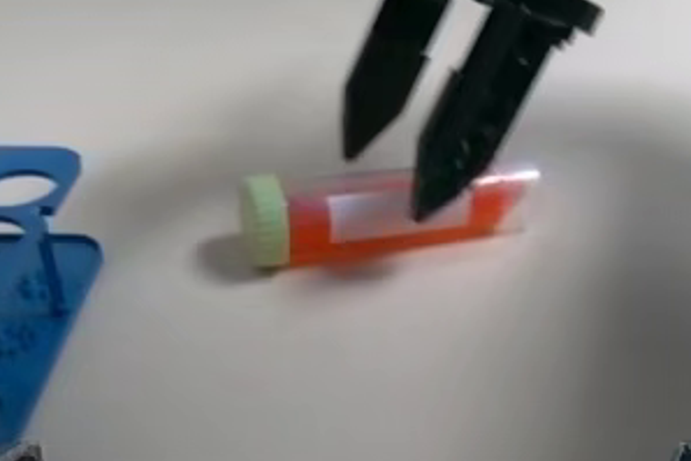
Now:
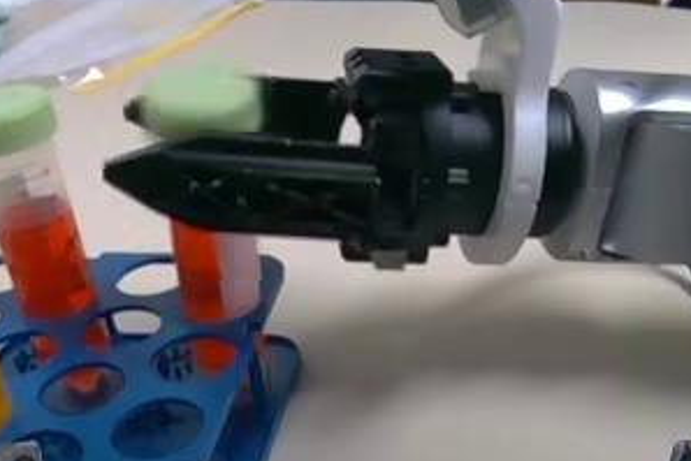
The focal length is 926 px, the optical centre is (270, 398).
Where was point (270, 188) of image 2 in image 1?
moved
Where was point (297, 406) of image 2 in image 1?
[97, 298]
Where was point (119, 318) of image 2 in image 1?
out of view
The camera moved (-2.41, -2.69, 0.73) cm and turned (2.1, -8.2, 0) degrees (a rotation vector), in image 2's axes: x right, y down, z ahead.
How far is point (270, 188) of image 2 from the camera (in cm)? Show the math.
In image 1: it moved, so can't triangulate
Estimated depth ≈ 26.5 cm
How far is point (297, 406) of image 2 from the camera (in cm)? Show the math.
In image 1: (97, 298)
Lens distortion: small
With the camera's turn undone = (97, 298) rotated by (-2.1, 8.2, 0) degrees = (232, 334)
Disparity in y = 334 − 406 = -72 px
Pixels from centre = 334 − 398 = -64 px
Depth = (focal length × move down − pixels from centre × move ahead) ÷ disparity = (926 × (-2.69) − (-64) × 0.73) ÷ (-72) = (-2490.94 − (-46.72)) ÷ (-72) = -2444.22 ÷ (-72) = 33.9 cm
